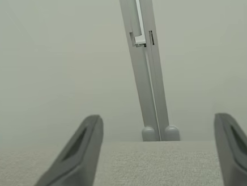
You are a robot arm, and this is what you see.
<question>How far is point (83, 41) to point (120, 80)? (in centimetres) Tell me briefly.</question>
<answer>Just about 14.1 cm.</answer>
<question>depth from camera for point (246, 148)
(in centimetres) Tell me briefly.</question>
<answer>About 8.7 cm.</answer>
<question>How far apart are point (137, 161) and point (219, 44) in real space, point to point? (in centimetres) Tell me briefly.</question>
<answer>37.6 cm</answer>
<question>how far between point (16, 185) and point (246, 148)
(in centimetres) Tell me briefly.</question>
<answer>That's roughly 39.0 cm.</answer>
